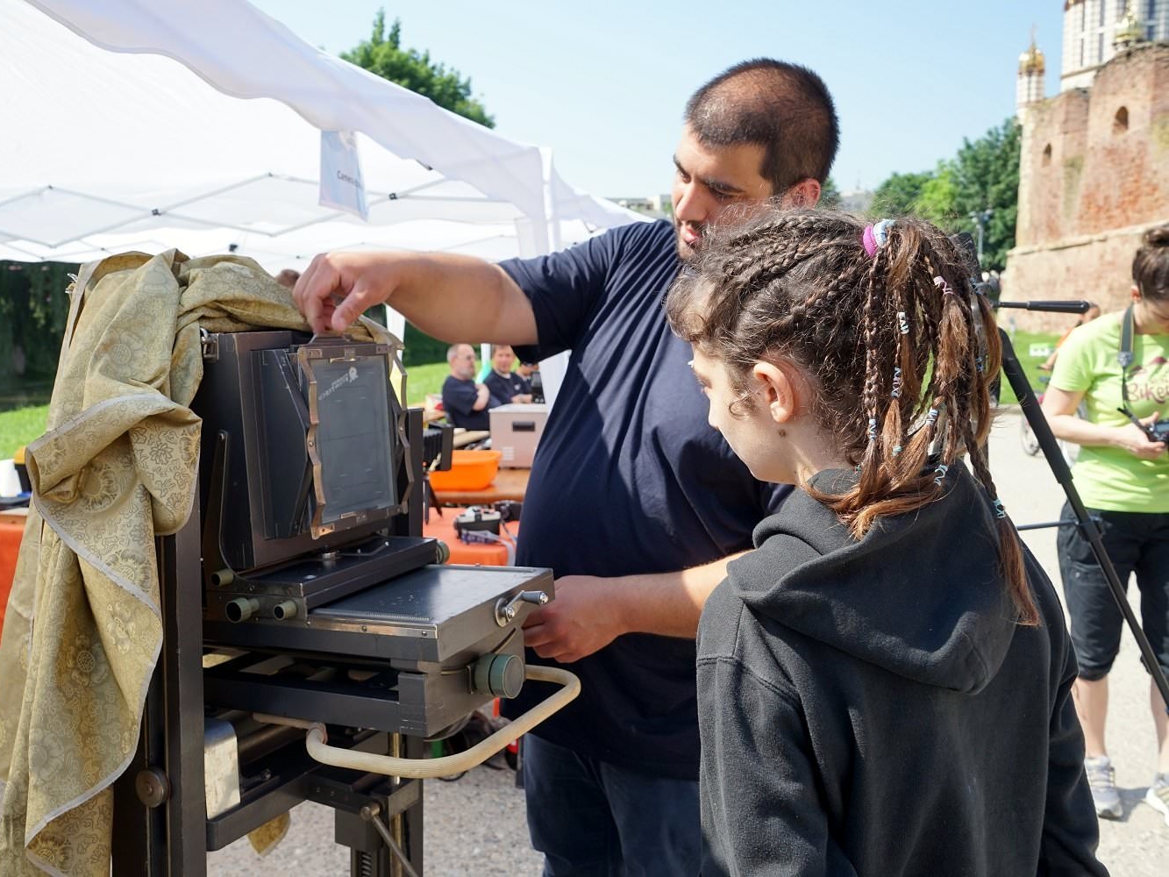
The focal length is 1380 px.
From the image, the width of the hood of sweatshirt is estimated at 0.25m.
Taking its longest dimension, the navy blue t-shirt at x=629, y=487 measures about 0.70m.
